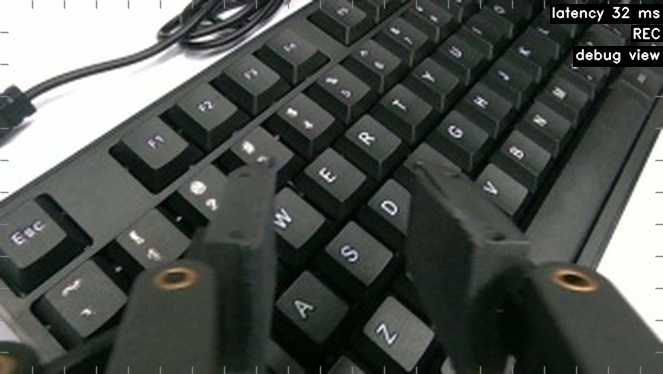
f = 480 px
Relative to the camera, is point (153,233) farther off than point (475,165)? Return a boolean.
False
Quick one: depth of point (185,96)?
13.8 centimeters.
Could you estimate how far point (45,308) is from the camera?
10.2 centimeters.
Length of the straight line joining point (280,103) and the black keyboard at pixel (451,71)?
6.3 centimeters.
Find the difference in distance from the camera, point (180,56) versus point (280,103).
2.7 centimeters.
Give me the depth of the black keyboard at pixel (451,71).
17.0 centimeters.
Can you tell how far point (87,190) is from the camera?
11.9 centimeters.
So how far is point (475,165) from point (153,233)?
9.8 centimeters.
